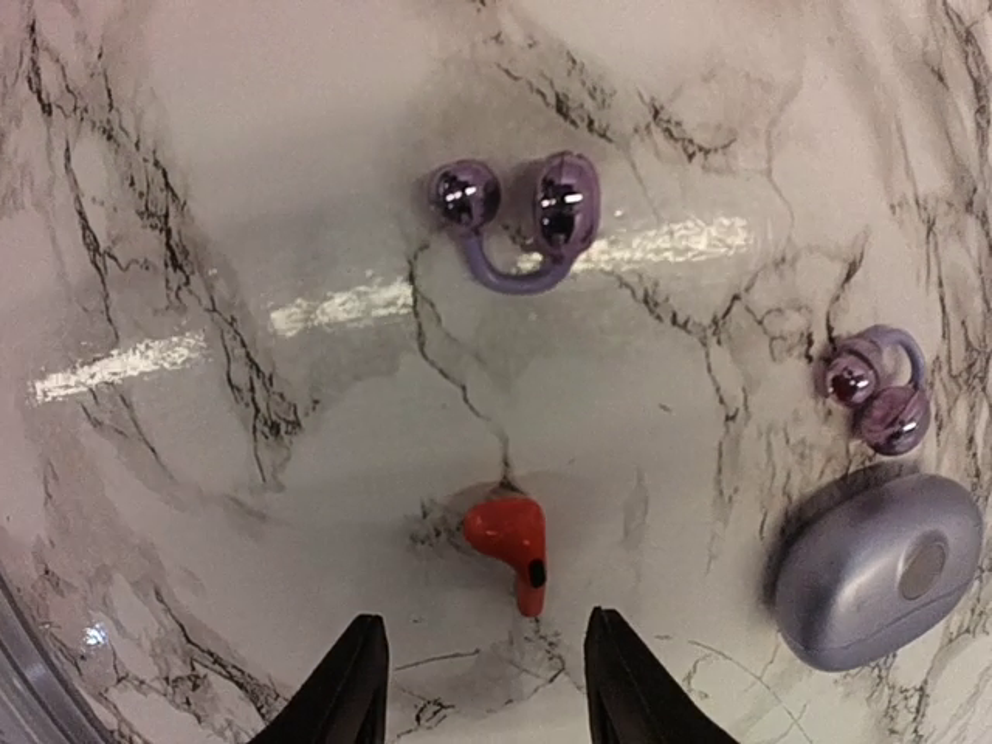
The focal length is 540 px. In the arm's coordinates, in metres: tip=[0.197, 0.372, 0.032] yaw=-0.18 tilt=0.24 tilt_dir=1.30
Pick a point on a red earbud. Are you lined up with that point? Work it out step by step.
Red earbud: pixel (504, 527)
Spot straight below the gripper: (486, 580)
Gap right in the image ≈ 0.004 m
Gap up in the image ≈ 0.016 m
Image right, in the arm's axes = (cos(yaw), sin(yaw)) = (cos(-0.18), sin(-0.18)) = (0.984, -0.179)
Image up, in the arm's axes = (-sin(yaw), cos(yaw)) = (0.179, 0.984)
Move = gap right × image right + gap up × image up = 0.004 × (0.984, -0.179) + 0.016 × (0.179, 0.984) = (0.007, 0.015) m
Goal = tip + move = (0.197, 0.372) + (0.007, 0.015) = (0.204, 0.387) m
Length of the move = √(0.007² + 0.015²) = 0.017 m
Lined up (within 0.02 m)? 0.017 < 0.02, so yes
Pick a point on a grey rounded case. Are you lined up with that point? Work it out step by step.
Grey rounded case: pixel (884, 566)
Spot straight below the gripper: (486, 580)
Gap right in the image ≈ 0.088 m
Gap up in the image ≈ 0.008 m
Image right, in the arm's axes = (cos(yaw), sin(yaw)) = (cos(-0.18), sin(-0.18)) = (0.984, -0.179)
Image up, in the arm's axes = (-sin(yaw), cos(yaw)) = (0.179, 0.984)
Move = gap right × image right + gap up × image up = 0.088 × (0.984, -0.179) + 0.008 × (0.179, 0.984) = (0.088, -0.008) m
Goal = tip + move = (0.197, 0.372) + (0.088, -0.008) = (0.285, 0.364) m
Length of the move = √(0.088² + (-0.008)²) = 0.088 m
Lined up (within 0.02 m)? 0.088 ≥ 0.02, so no
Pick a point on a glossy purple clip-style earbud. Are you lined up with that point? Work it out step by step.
Glossy purple clip-style earbud: pixel (890, 411)
Spot straight below the gripper: (486, 580)
Gap right in the image ≈ 0.092 m
Gap up in the image ≈ 0.039 m
Image right, in the arm's axes = (cos(yaw), sin(yaw)) = (cos(-0.18), sin(-0.18)) = (0.984, -0.179)
Image up, in the arm's axes = (-sin(yaw), cos(yaw)) = (0.179, 0.984)
Move = gap right × image right + gap up × image up = 0.092 × (0.984, -0.179) + 0.039 × (0.179, 0.984) = (0.098, 0.022) m
Goal = tip + move = (0.197, 0.372) + (0.098, 0.022) = (0.295, 0.394) m
Length of the move = √(0.098² + 0.022²) = 0.100 m
Lined up (within 0.02 m)? 0.100 ≥ 0.02, so no
